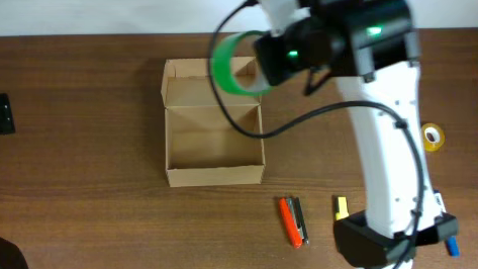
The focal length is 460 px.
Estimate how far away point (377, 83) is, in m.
0.440
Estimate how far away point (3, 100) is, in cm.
73.6
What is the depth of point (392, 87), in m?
0.445
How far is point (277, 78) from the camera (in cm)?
60.3
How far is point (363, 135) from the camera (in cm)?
49.3
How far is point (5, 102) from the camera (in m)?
0.736
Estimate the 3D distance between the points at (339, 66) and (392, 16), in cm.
6.6
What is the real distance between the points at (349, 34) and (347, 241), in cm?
26.4
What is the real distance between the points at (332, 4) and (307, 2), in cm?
3.3
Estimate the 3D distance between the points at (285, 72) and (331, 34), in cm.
16.8
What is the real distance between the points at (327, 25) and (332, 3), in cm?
3.3
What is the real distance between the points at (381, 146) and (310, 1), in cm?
17.3
